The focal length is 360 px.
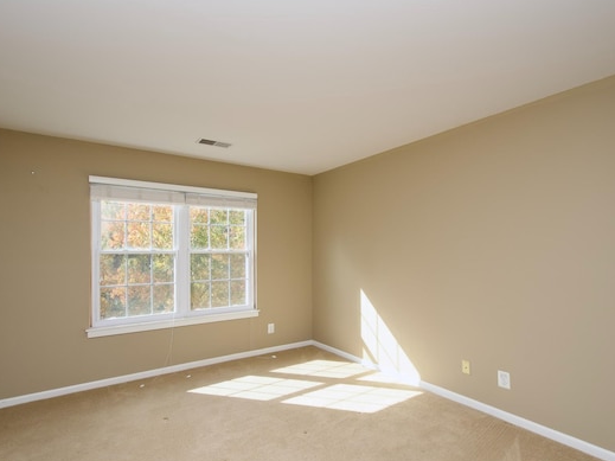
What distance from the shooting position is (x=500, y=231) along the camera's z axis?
2.92 metres

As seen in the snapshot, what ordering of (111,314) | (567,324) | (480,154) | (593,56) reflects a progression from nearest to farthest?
(593,56) < (567,324) < (480,154) < (111,314)

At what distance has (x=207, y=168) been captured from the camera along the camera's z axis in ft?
14.0

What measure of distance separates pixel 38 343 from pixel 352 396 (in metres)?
2.93

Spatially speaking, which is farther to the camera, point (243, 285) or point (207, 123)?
point (243, 285)

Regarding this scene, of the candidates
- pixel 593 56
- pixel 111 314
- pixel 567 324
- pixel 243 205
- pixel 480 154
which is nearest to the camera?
pixel 593 56

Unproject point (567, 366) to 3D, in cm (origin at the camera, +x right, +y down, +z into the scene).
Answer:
(182, 96, 251)

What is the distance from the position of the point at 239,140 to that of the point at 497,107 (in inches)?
88.6

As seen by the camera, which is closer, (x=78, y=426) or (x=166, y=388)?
(x=78, y=426)

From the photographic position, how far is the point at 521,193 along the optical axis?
2786 mm

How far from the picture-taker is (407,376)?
3682 mm

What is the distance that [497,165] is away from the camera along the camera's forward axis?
295cm

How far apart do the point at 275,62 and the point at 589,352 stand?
2760mm

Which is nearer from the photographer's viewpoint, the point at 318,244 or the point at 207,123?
the point at 207,123

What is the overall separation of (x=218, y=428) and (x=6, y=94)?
2.85 metres

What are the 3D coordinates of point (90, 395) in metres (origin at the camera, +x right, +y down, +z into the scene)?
(-2.04, 1.55, 3.37)

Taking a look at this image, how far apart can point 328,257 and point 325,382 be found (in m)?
1.64

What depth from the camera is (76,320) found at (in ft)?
11.4

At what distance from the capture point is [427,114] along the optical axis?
2926 millimetres

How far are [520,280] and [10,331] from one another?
432cm

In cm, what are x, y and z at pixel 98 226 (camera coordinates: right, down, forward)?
(-210, -3, 363)

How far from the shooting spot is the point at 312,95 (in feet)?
8.44

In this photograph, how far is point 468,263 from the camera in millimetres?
3147
